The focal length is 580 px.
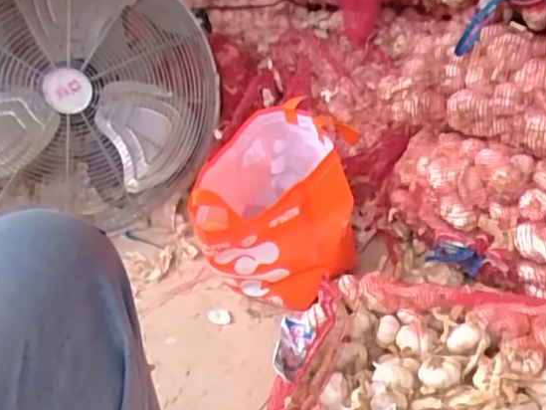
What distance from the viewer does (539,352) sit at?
66.6 cm

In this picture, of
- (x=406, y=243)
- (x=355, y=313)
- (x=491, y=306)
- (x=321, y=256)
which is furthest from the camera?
(x=406, y=243)

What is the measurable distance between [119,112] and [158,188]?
0.555ft

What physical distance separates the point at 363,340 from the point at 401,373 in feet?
0.33

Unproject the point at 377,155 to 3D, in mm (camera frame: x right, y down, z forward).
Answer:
(189, -89, 1033)

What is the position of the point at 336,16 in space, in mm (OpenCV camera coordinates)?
(131, -388, 1173)

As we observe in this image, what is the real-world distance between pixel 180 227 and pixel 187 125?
197 millimetres

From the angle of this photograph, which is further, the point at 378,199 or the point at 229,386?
the point at 378,199

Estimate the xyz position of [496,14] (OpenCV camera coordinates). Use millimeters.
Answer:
(300, -255, 760)

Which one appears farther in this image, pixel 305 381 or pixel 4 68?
pixel 4 68

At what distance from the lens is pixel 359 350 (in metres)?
0.75

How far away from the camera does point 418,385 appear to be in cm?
68.5

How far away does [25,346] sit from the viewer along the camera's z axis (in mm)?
338

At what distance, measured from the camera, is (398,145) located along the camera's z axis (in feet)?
3.43

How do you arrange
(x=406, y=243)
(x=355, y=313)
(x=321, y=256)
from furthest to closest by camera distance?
(x=406, y=243) → (x=321, y=256) → (x=355, y=313)

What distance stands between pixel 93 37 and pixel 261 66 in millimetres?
319

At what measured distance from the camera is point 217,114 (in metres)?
1.15

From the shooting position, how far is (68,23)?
101.9 centimetres

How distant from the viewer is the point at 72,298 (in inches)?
13.89

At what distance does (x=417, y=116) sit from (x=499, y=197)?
6.53 inches

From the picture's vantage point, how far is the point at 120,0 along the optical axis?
1.10 m

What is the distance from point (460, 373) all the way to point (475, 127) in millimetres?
325

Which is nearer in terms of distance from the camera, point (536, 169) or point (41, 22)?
point (536, 169)
